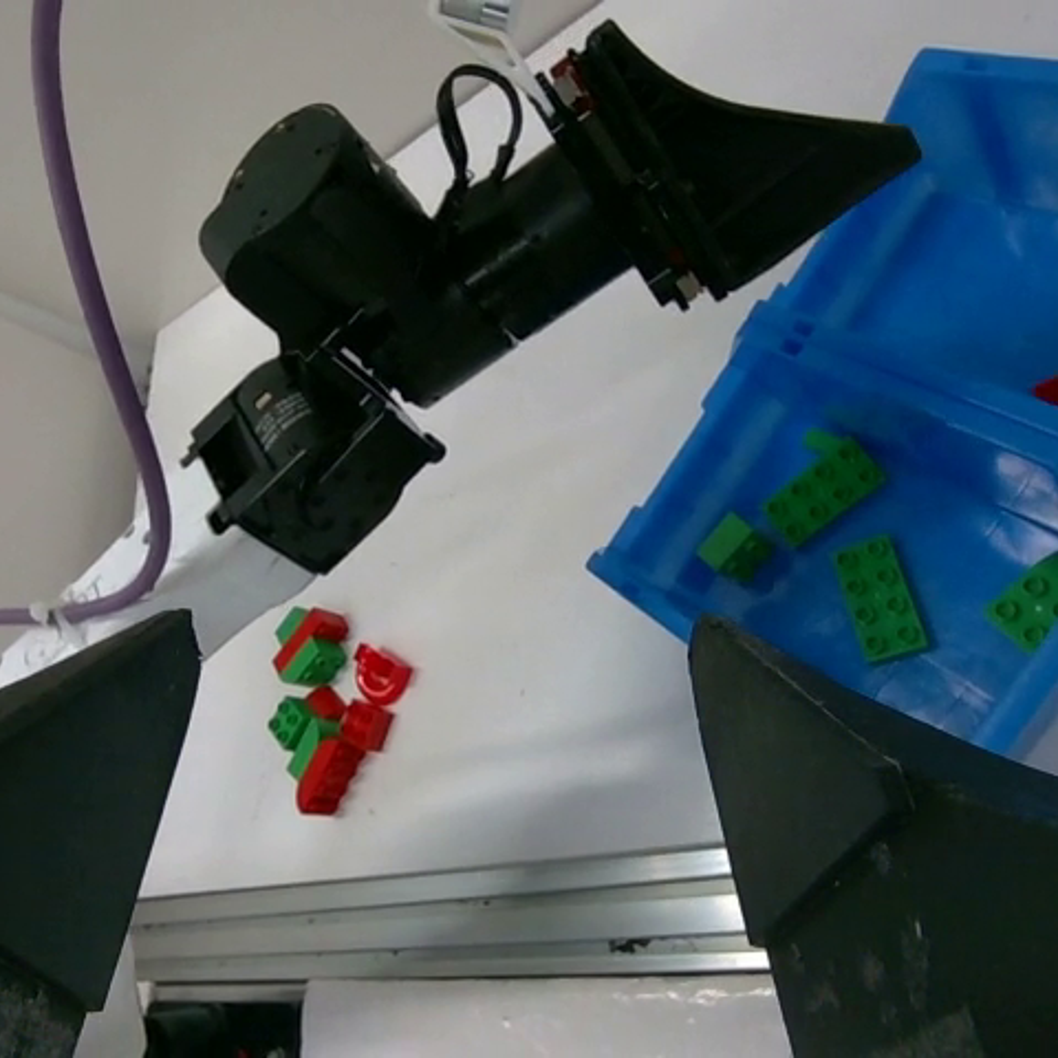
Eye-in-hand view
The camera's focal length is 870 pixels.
What is the real-world size of the green lego located at [887, 622] at its longest?
(a) 12.7 centimeters (b) 6.1 centimeters
(b)
From where the camera stands, is the green lego located at [887, 622] or the square green plastic brick located at [325, 728] closer?
(a) the square green plastic brick (b) the green lego
(b)
For my lab report, what is the width of the green lego located at [887, 622]?
(a) 5.2 centimeters (b) 1.6 centimeters (c) 2.9 centimeters
(c)
